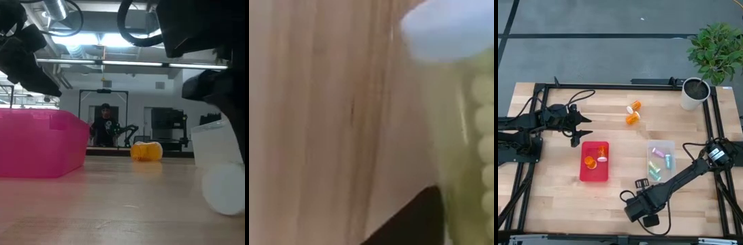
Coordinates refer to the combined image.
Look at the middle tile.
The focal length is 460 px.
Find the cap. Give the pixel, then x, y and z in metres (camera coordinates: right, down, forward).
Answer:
(476,16), at (0.020, -0.020, 0.085)

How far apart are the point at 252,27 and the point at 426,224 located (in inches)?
2.02

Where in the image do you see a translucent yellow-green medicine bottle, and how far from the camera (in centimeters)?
(490, 145), 9.1 centimeters

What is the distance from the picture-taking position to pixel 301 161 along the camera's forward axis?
0.10 m

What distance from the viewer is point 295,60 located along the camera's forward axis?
0.10 meters

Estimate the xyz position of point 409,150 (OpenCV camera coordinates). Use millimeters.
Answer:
(8, 6, 96)

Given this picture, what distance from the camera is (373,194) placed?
99 millimetres

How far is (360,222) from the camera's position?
102 millimetres

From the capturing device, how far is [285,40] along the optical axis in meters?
0.10

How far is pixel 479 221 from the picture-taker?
0.10m

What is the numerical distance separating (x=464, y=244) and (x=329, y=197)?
0.03 metres

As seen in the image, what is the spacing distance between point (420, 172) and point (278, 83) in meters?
0.03

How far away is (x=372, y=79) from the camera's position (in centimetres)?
9.5

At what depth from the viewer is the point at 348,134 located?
0.320ft

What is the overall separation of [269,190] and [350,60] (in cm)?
3.4

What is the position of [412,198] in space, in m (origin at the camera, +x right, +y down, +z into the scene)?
(0.009, 0.016, 0.098)
